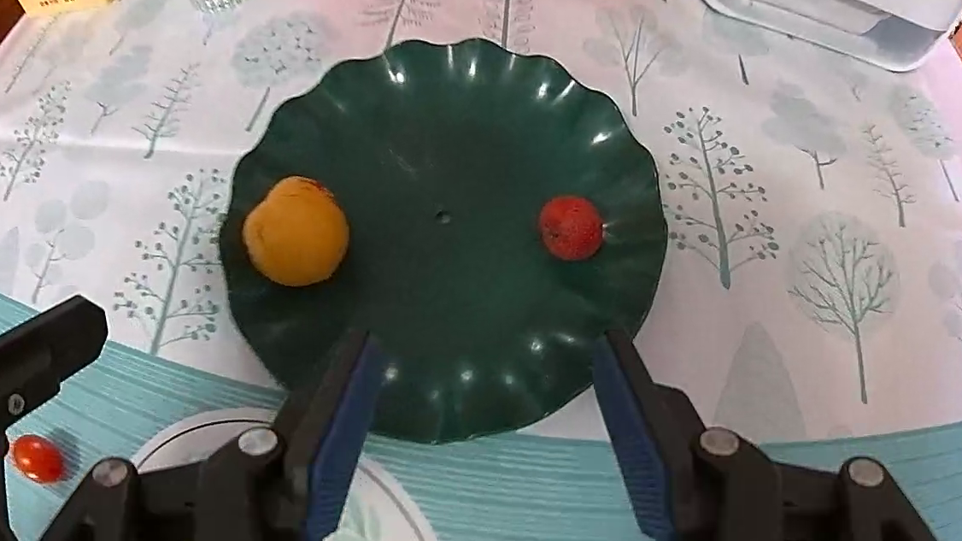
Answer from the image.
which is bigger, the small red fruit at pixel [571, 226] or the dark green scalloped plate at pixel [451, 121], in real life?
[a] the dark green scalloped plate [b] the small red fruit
a
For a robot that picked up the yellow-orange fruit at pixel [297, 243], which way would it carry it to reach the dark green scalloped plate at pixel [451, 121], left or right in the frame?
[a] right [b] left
a
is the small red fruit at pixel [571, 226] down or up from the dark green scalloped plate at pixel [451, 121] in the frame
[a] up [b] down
b
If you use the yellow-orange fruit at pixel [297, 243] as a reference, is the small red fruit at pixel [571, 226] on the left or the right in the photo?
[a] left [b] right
b
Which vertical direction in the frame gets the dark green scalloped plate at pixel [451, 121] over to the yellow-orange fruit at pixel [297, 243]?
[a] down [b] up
a
